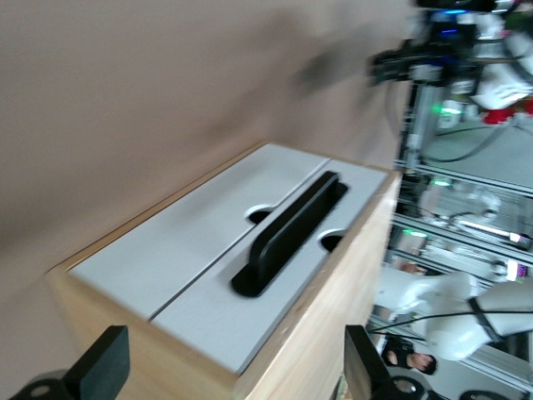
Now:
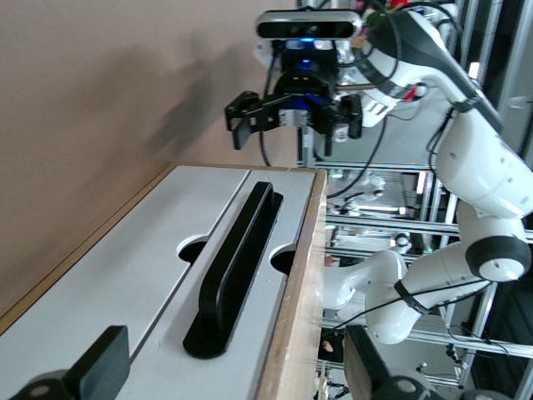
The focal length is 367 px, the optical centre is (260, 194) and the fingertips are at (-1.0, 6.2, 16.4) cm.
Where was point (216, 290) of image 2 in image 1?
[261, 248]
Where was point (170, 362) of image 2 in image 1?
[218, 292]
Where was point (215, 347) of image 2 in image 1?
[252, 291]
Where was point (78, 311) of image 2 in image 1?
[164, 240]
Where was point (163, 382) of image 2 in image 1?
[209, 303]
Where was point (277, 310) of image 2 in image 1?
[310, 278]
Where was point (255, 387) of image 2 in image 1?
[273, 328]
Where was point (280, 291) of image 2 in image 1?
[318, 265]
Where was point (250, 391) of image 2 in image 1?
[268, 330]
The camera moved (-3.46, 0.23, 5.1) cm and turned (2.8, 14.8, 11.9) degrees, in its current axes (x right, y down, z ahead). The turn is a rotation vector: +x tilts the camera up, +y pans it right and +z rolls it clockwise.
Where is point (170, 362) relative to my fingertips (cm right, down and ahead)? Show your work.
In image 1: (218, 292)
Lens distortion: small
With the camera's turn undone = (218, 292) rotated by (-2.8, -14.8, -11.9) degrees = (141, 335)
Disparity in x = 141 − 170 = -29 px
Pixels from centre = 141 − 260 = -119 px
Depth = (focal length × move right − pixels from centre × move ahead) / disparity = (367 × (-3.46) − (-119) × 5.1) / (-29) = (-1269.82 − (-606.9)) / (-29) = -662.92 / (-29) = 22.9 cm
Right of the camera = (x − centre x) × depth / focal length = (170 − 260) × 22.9 / 367 = -5.6 cm
Down from the camera = (y − centre y) × depth / focal length = (362 − 194) × 22.9 / 367 = 10.5 cm
From the fingertips = (right, down, depth) − fingertips = (-5.6, 10.5, 22.9) − (-1.0, 6.2, 16.4) = (-4.6, 4.3, 6.5) cm
Would the fingertips close on that exact spot? no
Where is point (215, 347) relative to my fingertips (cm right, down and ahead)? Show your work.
In image 1: (252, 291)
Lens distortion: small
With the camera's turn undone = (252, 291) rotated by (-2.8, -14.8, -11.9) degrees = (178, 324)
Disparity in x = 178 − 215 = -37 px
Pixels from centre = 178 − 260 = -82 px
Depth = (focal length × move right − pixels from centre × move ahead) / disparity = (367 × (-3.46) − (-82) × 5.1) / (-37) = (-1269.82 − (-418.2)) / (-37) = -851.62 / (-37) = 23.0 cm
Right of the camera = (x − centre x) × depth / focal length = (215 − 260) × 23.0 / 367 = -2.8 cm
Down from the camera = (y − centre y) × depth / focal length = (347 − 194) × 23.0 / 367 = 9.6 cm
From the fingertips = (right, down, depth) − fingertips = (-2.8, 9.6, 23.0) − (-1.0, 6.2, 16.4) = (-1.8, 3.4, 6.6) cm
Would the fingertips close on that exact spot? no
